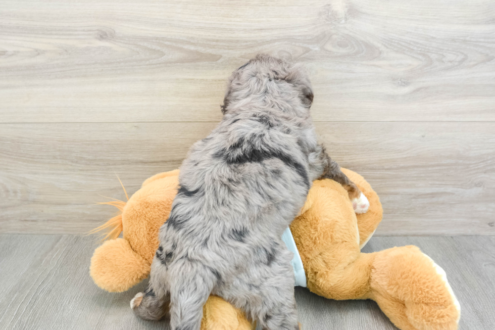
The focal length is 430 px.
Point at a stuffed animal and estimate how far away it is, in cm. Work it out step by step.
Pixel: (314, 247)
Edge pixels: (97, 229), (446, 277)
Size in the image = √((446 − 97)² + (277 − 229)²) = 352 px
Real size ≈ 44.0 cm
Distance from the camera = focal length × real size ÷ size in the image = 430 × 44.0 ÷ 352 = 53.8 cm
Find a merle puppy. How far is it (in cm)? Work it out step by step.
Pixel: (242, 202)
Edge pixels: (195, 328), (294, 65)
Size in the image = √((294 − 195)² + (328 − 65)²) = 281 px
Real size ≈ 30.9 cm
Distance from the camera = focal length × real size ÷ size in the image = 430 × 30.9 ÷ 281 = 47.3 cm
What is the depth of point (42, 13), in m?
0.619
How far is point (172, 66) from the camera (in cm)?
63.1
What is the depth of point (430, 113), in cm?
64.9
